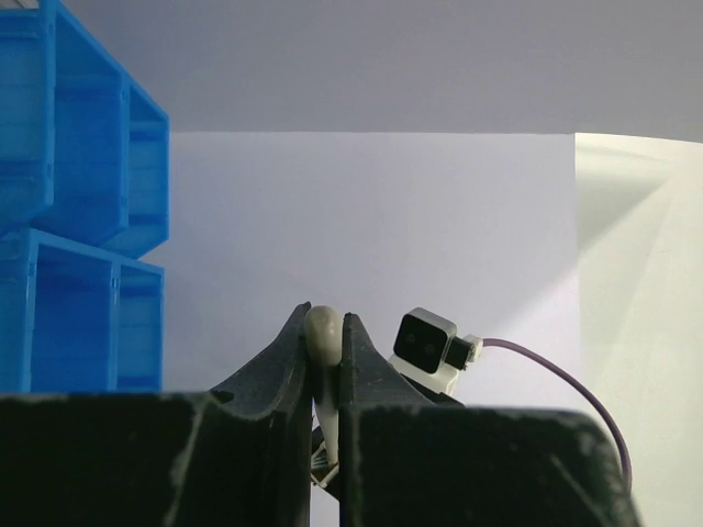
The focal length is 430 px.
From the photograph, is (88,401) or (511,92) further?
(511,92)

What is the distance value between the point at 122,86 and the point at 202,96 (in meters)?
0.207

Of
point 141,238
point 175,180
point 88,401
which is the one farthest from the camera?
point 175,180

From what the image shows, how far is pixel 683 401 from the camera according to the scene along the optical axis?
3.044 feet

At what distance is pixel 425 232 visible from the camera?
2.755 feet

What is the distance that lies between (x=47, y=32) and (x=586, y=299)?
1005 millimetres

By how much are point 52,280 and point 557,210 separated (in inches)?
33.98

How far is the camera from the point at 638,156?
3.258 feet

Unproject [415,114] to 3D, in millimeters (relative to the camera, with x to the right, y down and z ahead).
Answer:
(123, -285, 805)

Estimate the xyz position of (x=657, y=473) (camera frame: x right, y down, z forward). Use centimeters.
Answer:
(65.0, 43.9, 90.0)

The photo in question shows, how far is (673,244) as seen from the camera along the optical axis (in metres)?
0.972

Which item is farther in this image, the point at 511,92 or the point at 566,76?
the point at 511,92

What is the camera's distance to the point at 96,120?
0.538m

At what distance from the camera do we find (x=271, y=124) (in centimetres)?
82.5

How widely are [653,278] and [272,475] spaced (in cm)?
113.5

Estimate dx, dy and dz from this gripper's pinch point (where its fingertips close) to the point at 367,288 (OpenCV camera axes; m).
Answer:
(0.039, 0.024, 0.666)

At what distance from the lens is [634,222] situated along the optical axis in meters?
0.970

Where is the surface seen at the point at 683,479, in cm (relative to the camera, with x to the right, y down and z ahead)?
(70.7, 45.2, 90.3)

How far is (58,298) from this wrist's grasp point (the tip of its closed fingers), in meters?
0.489

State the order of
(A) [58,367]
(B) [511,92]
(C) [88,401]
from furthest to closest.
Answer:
(B) [511,92]
(A) [58,367]
(C) [88,401]

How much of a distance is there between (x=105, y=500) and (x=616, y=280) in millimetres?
1103

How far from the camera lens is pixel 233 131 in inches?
33.22

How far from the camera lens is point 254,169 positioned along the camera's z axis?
0.834m

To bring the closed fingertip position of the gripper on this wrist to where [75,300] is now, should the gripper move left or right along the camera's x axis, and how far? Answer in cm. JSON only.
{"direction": "left", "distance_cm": 31.9}

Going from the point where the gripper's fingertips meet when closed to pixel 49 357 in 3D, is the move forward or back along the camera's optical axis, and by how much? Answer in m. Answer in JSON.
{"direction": "forward", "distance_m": 0.345}

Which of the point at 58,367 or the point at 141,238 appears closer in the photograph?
the point at 58,367

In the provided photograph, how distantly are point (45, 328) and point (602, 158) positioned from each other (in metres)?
1.105
